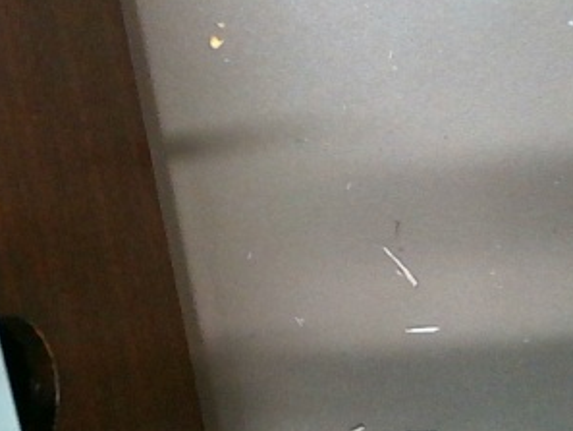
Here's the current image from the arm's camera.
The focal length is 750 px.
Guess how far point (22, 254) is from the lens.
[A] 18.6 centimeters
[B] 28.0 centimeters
[A] 18.6 centimeters
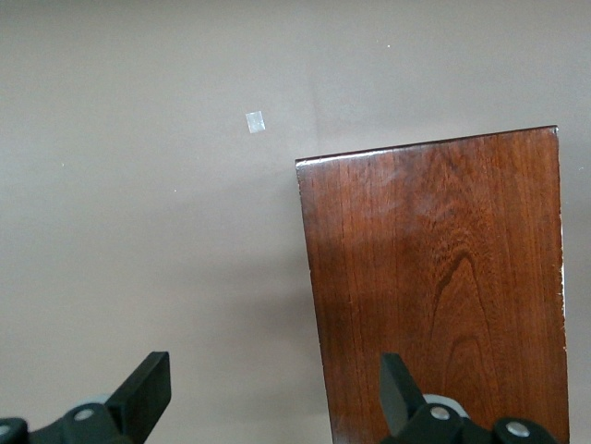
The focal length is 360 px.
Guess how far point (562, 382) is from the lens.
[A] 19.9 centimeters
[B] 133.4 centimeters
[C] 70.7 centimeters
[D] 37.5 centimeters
[D] 37.5 centimeters
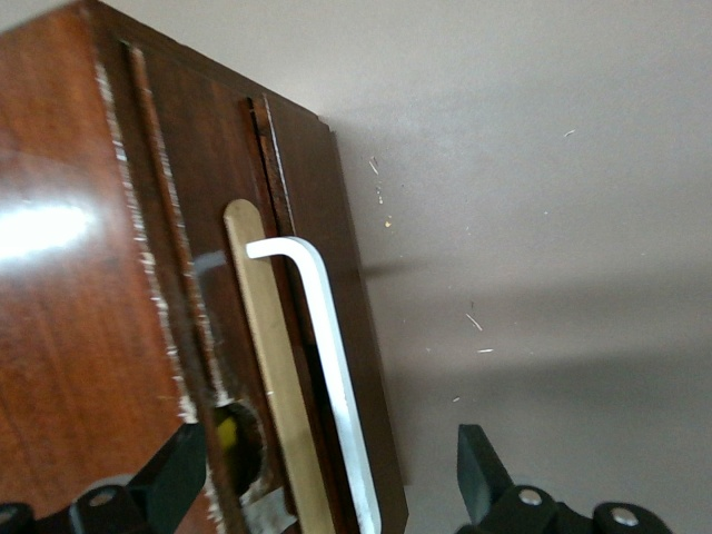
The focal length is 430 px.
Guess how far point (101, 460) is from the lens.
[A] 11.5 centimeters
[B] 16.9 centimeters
[B] 16.9 centimeters
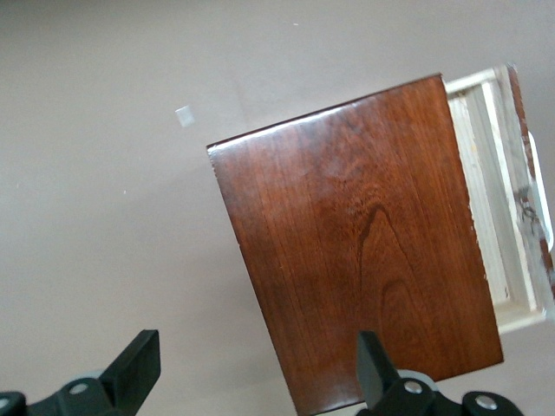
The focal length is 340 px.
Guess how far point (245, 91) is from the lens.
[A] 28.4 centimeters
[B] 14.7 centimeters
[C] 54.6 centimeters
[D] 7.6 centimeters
[C] 54.6 centimeters
